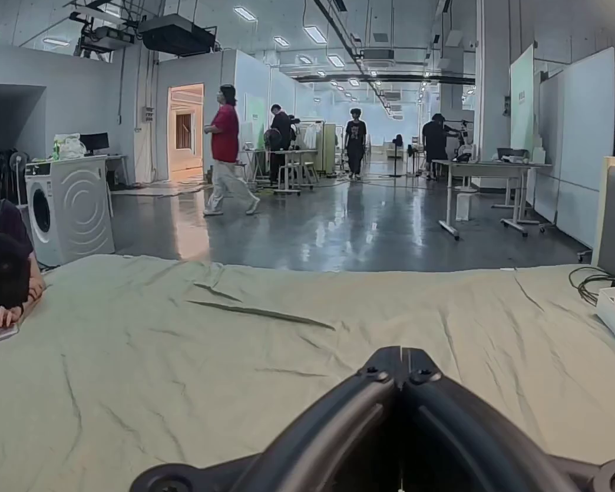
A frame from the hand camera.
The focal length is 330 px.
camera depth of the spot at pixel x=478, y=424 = 61 mm
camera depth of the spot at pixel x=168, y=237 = 3550 mm
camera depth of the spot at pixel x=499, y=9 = 4332 mm
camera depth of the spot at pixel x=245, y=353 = 650 mm
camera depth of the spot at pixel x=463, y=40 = 5657 mm
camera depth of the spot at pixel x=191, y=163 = 7745 mm
